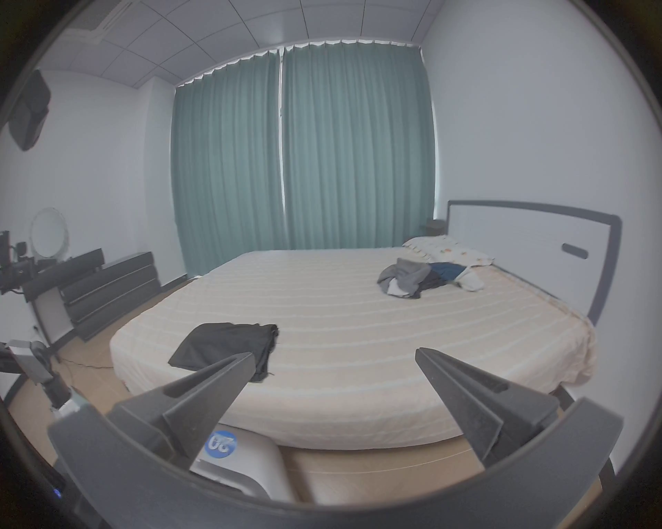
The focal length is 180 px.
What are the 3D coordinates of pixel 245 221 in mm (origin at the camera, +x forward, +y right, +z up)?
(1959, -1004, 510)

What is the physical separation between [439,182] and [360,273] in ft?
4.966

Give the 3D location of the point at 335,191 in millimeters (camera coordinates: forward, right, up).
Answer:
(1807, 51, 773)

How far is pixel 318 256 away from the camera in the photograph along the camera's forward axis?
4.736ft

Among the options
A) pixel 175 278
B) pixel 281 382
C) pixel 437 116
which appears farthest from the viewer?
pixel 175 278

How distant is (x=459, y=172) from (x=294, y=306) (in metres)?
1.714

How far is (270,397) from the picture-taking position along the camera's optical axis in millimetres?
336

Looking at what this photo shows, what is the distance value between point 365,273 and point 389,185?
1234mm

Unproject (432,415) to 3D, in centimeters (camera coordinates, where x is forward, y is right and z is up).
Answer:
(29.0, 22.8, -33.8)

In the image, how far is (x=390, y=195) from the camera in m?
1.795

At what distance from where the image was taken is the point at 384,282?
0.826 metres

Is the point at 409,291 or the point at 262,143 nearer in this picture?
the point at 409,291

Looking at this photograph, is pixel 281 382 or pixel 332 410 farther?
pixel 281 382

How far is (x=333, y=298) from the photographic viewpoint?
2.509 feet

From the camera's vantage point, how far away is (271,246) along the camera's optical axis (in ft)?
6.673

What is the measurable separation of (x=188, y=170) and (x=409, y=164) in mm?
2696

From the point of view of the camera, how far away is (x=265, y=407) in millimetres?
325

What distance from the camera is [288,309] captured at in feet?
2.256

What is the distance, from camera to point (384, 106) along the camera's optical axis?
1466mm

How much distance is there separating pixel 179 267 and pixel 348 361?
274.6 centimetres

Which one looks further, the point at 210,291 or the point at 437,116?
the point at 437,116

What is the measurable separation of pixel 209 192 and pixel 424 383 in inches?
101.16

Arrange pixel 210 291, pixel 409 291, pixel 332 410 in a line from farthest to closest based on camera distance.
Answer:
pixel 210 291
pixel 409 291
pixel 332 410
